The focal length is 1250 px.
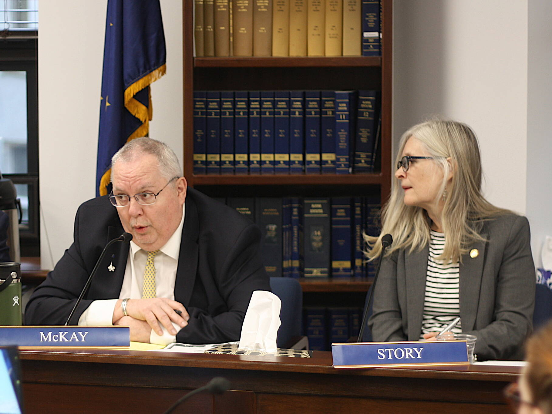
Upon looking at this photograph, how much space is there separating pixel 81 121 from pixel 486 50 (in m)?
2.19

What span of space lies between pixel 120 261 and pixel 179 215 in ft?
0.86

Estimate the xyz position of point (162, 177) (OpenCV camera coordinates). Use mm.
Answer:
(-369, -94, 4054)

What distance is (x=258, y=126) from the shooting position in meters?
5.65

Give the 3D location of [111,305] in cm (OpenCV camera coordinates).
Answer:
(-50, 30, 378)

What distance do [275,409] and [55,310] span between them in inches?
57.5

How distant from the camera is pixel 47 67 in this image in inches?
243

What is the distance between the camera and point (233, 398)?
2586 millimetres

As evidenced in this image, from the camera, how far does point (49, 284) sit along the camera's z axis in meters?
4.13

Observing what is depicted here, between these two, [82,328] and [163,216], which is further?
[163,216]

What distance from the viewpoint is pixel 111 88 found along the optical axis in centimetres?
546

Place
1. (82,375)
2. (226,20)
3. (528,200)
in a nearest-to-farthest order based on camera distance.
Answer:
1. (82,375)
2. (528,200)
3. (226,20)

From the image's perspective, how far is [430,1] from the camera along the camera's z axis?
599 cm

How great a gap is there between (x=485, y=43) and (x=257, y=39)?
111 centimetres

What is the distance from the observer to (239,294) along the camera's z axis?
400cm

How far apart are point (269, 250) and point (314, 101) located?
705 mm

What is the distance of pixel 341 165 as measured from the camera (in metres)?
5.57

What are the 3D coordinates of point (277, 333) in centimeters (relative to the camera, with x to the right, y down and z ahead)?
(1, 41, 405)

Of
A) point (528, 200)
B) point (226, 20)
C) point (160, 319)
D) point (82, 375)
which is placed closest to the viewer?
point (82, 375)

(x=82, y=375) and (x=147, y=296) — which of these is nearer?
(x=82, y=375)

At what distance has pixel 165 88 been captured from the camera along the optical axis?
6.23m

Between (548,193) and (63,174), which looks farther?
(63,174)

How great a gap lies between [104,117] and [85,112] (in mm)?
724
